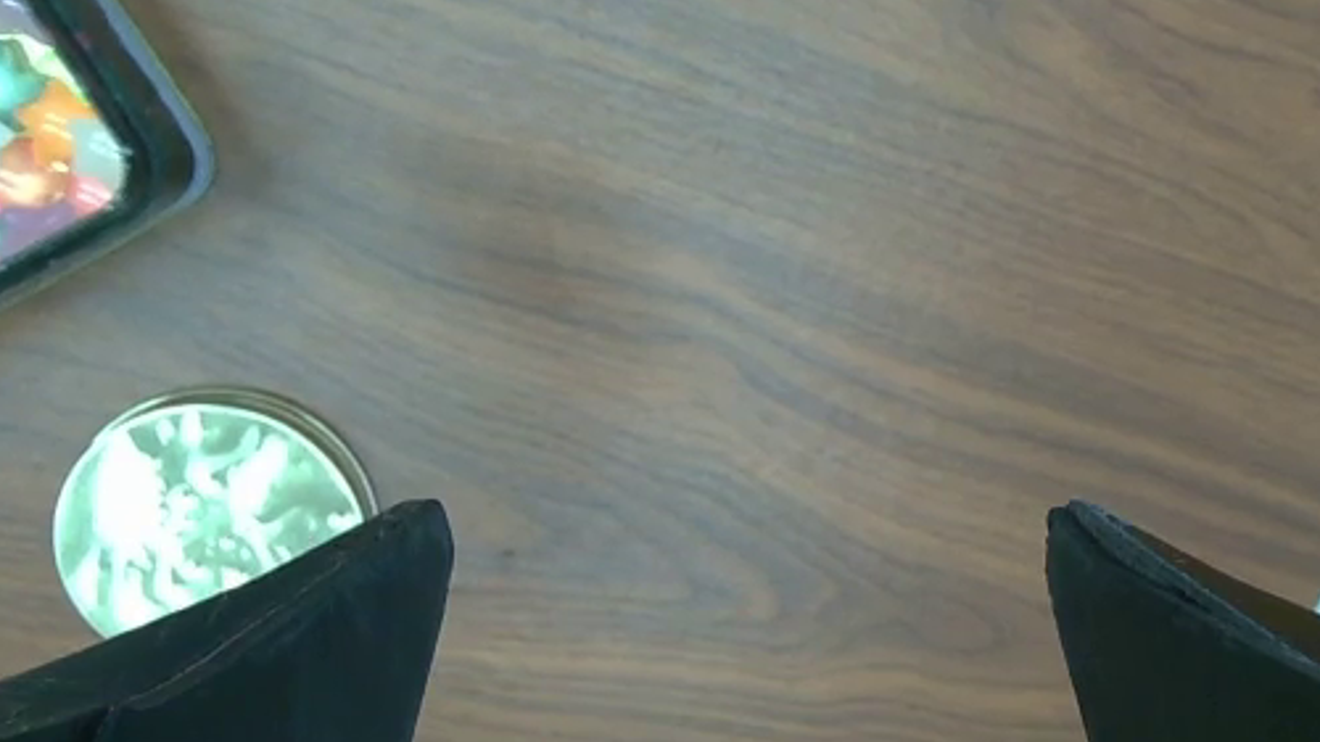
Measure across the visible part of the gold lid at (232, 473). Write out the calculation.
Physical size ≈ 8.1 cm
Edges: (56, 561), (328, 426)
Size in the image = √((328 - 56)² + (561 - 426)²) = 304 px
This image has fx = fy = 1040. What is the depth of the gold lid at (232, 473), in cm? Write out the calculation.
Depth = focal length · physical size / size in the image = 1040 · 8.1 / 304 = 27.7 cm
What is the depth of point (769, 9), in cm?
29.2
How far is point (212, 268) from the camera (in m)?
0.282
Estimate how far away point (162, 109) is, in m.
0.261
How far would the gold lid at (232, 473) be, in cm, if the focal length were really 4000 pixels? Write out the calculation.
Depth = focal length · physical size / size in the image = 4000 · 8.1 / 304 = 106.6 cm
